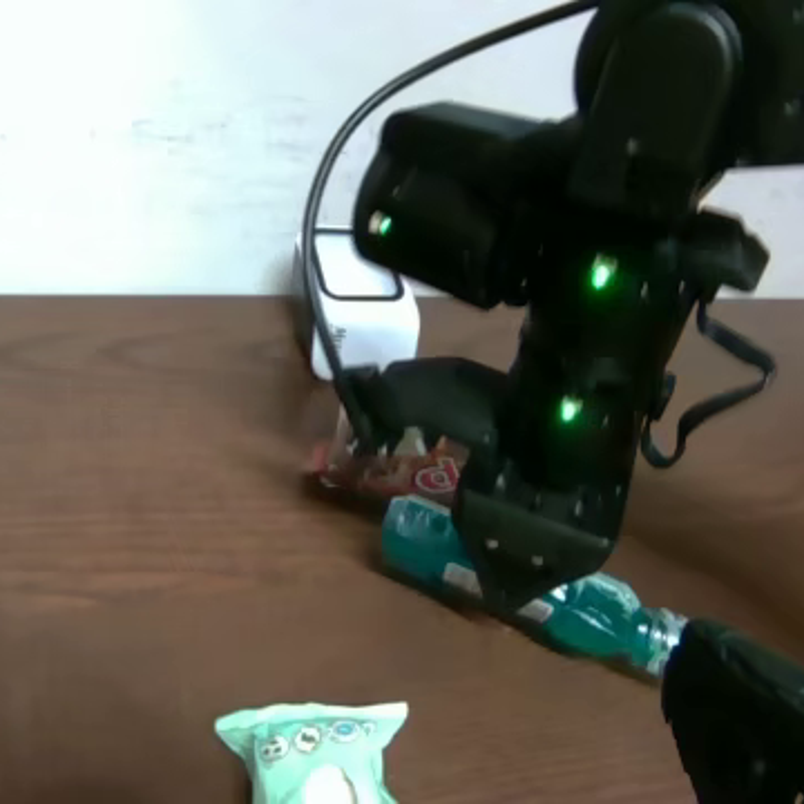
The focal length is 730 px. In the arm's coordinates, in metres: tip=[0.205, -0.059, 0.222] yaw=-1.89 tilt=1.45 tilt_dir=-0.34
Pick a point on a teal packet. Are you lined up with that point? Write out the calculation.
Teal packet: pixel (307, 747)
Spot straight below the gripper: below the image
Error right in the image ≈ 0.029 m
Error up in the image ≈ 0.114 m
Image right, in the arm's axes = (cos(yaw), sin(yaw)) = (cos(-1.89), sin(-1.89)) = (-0.314, -0.949)
Image up, in the arm's axes = (-sin(yaw), cos(yaw)) = (0.949, -0.314)
Move = error right × image right + error up × image up = 0.029 × (-0.314, -0.949) + 0.114 × (0.949, -0.314) = (0.099, -0.063) m
New position = tip + move = (0.205, -0.059) + (0.099, -0.063) = (0.304, -0.122) m
Distance to move = √(0.099² + (-0.063)²) = 0.117 m
Lined up (within 0.02 m)? 0.117 ≥ 0.02, so no
